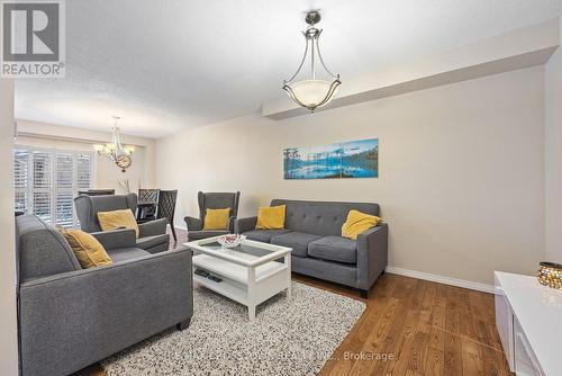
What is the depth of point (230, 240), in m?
2.441
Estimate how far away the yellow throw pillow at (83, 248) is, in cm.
151.8
